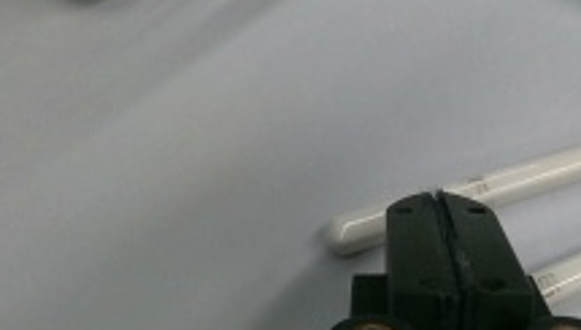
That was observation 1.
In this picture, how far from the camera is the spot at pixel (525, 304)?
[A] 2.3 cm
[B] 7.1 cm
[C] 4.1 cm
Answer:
[B] 7.1 cm
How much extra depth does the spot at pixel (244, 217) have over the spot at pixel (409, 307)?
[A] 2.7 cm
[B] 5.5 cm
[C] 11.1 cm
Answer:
[B] 5.5 cm
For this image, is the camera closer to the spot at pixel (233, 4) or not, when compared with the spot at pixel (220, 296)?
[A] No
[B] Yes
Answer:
[A] No
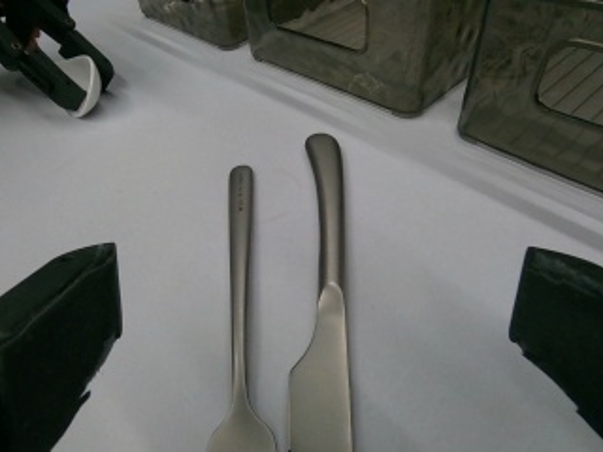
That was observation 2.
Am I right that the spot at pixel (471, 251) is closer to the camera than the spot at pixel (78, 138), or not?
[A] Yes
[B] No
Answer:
[A] Yes
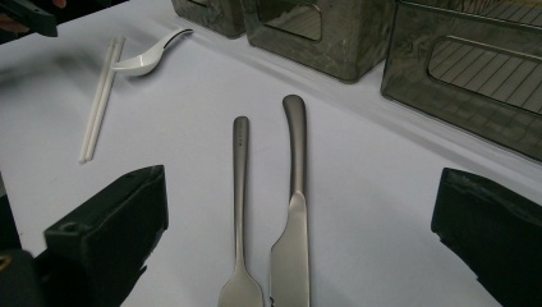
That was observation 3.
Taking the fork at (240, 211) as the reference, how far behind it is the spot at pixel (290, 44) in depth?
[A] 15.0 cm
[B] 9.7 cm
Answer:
[B] 9.7 cm
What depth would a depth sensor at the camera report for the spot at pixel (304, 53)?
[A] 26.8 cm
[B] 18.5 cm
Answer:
[A] 26.8 cm
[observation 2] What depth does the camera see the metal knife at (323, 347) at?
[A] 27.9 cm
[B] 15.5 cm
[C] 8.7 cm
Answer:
[B] 15.5 cm
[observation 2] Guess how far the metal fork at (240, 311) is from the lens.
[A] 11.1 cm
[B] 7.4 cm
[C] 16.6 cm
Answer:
[C] 16.6 cm
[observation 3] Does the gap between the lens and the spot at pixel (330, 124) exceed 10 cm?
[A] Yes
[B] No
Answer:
[A] Yes
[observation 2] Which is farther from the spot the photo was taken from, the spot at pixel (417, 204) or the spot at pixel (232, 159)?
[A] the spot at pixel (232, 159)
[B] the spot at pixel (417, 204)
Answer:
[A] the spot at pixel (232, 159)
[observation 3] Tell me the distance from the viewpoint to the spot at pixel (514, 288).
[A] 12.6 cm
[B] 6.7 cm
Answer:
[B] 6.7 cm
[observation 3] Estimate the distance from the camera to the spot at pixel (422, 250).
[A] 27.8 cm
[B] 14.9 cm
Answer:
[B] 14.9 cm
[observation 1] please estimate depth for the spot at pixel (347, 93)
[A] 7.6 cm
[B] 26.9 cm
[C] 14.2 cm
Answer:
[C] 14.2 cm
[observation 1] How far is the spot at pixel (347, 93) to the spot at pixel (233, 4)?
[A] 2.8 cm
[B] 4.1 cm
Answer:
[B] 4.1 cm
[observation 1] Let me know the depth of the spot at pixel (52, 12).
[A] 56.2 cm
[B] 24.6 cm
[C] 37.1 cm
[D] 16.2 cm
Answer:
[D] 16.2 cm
